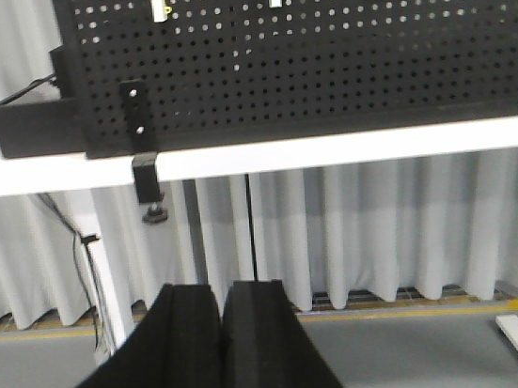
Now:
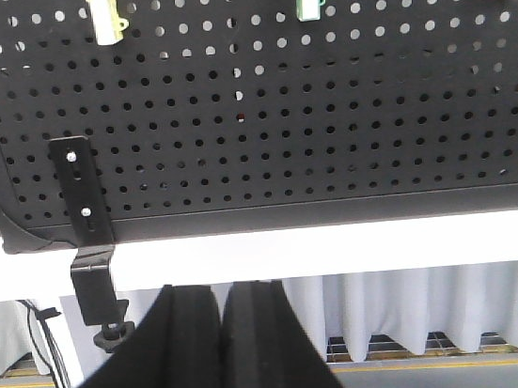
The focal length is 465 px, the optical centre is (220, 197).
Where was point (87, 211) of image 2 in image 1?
[141, 130]
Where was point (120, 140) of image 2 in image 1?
[163, 82]
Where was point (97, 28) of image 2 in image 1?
[154, 12]
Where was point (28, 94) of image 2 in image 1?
[109, 53]
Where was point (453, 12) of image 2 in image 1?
[359, 3]
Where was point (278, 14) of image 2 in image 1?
[258, 4]
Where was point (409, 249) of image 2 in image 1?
[341, 150]
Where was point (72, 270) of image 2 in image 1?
[132, 164]
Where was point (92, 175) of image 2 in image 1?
[145, 105]
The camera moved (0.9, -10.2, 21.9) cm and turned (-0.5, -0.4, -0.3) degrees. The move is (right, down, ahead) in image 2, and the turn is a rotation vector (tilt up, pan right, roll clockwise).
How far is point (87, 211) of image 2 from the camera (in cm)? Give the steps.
Same point in image 1: (141, 130)
Lens distortion: small
With the camera's turn undone = (141, 130) rotated by (0.5, 0.4, 0.3) degrees = (145, 126)
Shift in y = 126 - 211 = -85 px
Pixels from centre = 126 - 197 = -71 px
Depth = (focal length × move down - pixels from centre × move ahead) / shift = (465 × (-10.2) - (-71) × 21.9) / (-85) = (-4743 - (-1554.9)) / (-85) = -3188.1 / (-85) = 37.5 cm
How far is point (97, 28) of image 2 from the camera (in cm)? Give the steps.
Same point in image 1: (154, 12)
Lens distortion: small
With the camera's turn undone = (154, 12) rotated by (0.5, 0.4, 0.3) degrees = (158, 7)
Shift in x = 158 - 97 = 61 px
Pixels from centre = 158 - 220 = -62 px
Depth = (focal length × move right - pixels from centre × move ahead) / shift = (465 × 0.9 - (-62) × 21.9) / 61 = (418.5 - (-1357.8)) / 61 = 1776.3 / 61 = 29.1 cm
